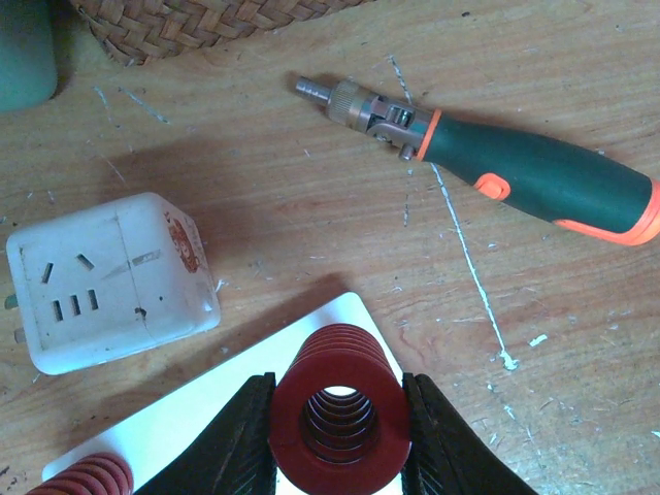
Q1. How far is pixel <642, 102> from me, looking through this camera? (in inches) Write numbers in words.
A1. nine inches

Q2. What's the camera depth reading for pixel <366, 291>? (in inches) Write numbers in words.
A2. eight inches

Q3. Tell me how far into the scene pixel <194, 234> sits, measured from the camera. (in inches) Write numbers in words.
A3. eight inches

Q4. Depth reading at pixel <489, 439>? (in inches) Write numbers in words.
A4. eight inches

Q5. Is it the case that pixel <356, 354> is closer to the camera than pixel <390, 351>? (yes/no)
A5. yes

Q6. Work out how far pixel <489, 439> is from pixel <356, 354>. (in inches) Write numbers in words.
A6. six inches

